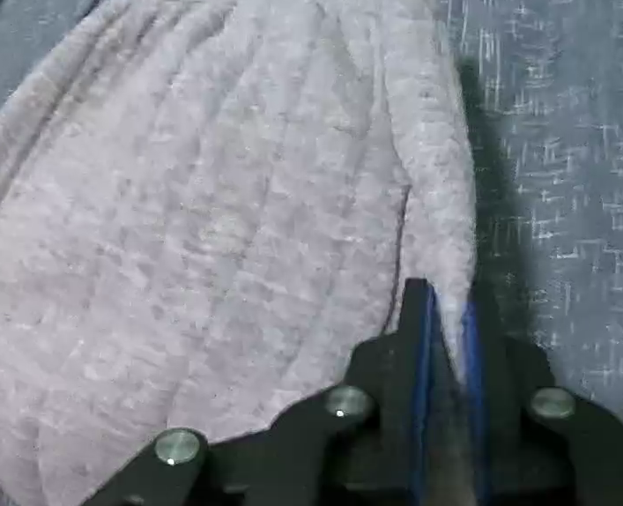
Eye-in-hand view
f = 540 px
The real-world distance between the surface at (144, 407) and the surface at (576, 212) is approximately 176 millimetres.
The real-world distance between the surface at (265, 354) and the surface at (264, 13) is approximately 120 millimetres.
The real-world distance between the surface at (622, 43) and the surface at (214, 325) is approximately 237 millimetres.
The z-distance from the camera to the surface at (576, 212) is 201 millimetres.
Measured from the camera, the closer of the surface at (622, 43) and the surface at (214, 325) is the surface at (214, 325).
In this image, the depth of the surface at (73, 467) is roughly 141 millimetres.
